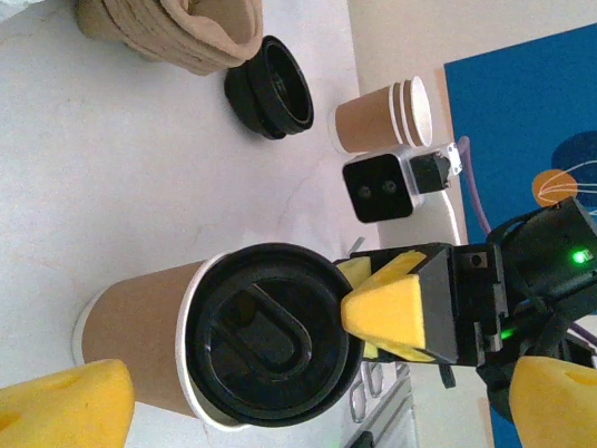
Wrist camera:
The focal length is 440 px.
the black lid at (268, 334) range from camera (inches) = 7.6
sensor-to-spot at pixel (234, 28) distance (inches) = 11.3
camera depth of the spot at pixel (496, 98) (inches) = 26.3
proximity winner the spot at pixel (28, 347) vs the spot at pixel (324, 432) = spot at pixel (28, 347)
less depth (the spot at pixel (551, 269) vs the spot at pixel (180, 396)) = spot at pixel (180, 396)
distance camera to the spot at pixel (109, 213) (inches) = 10.6
